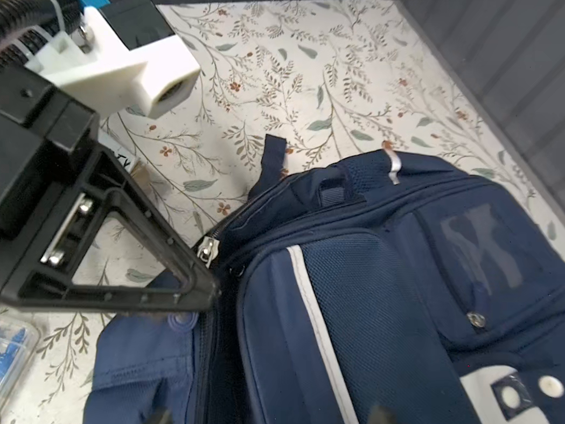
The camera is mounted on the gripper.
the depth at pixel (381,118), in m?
0.487 m

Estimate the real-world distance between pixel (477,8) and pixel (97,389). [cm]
65.9 cm

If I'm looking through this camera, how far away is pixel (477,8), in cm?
56.1 cm

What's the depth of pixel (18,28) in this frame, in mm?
146 mm

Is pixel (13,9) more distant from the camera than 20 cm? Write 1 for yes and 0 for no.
0

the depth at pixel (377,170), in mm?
355 mm

